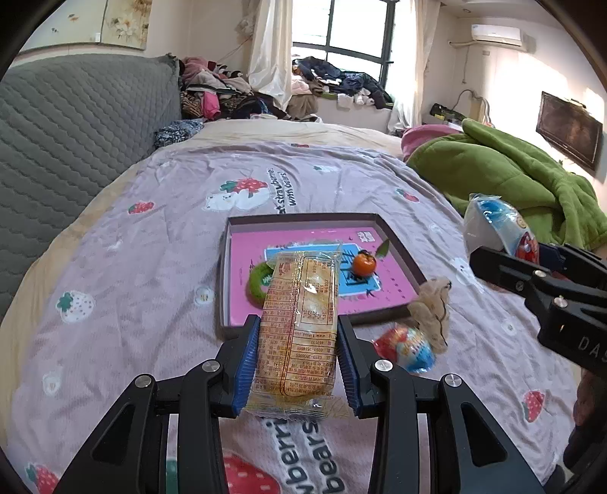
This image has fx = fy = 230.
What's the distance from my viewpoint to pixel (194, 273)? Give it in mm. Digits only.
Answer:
331
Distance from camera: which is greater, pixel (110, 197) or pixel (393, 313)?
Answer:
pixel (110, 197)
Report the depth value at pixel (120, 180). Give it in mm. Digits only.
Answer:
583
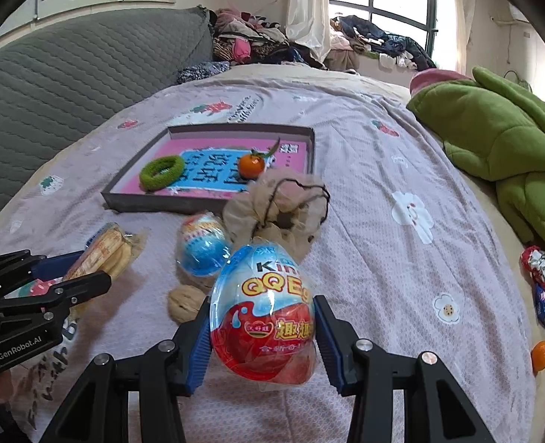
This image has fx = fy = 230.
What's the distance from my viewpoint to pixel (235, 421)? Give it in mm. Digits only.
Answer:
113
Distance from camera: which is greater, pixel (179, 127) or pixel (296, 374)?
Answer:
pixel (179, 127)
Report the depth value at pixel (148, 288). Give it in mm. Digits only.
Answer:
190
